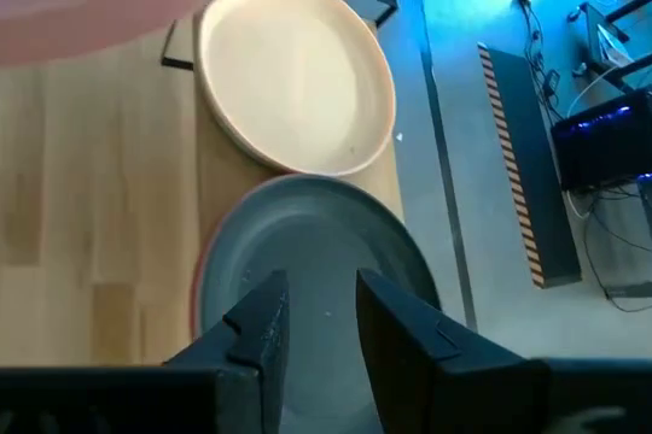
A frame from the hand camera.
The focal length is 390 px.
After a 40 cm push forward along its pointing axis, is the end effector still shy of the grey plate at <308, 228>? no
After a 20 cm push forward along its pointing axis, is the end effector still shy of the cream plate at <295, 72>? yes
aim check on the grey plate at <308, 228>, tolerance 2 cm no
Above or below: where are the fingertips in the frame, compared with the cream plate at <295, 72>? below
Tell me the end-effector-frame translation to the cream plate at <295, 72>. left 0.4 cm / up 5.4 cm / forward 28.2 cm
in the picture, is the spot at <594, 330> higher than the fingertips no
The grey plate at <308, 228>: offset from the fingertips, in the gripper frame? right 0.4 cm / down 5.3 cm / forward 17.0 cm
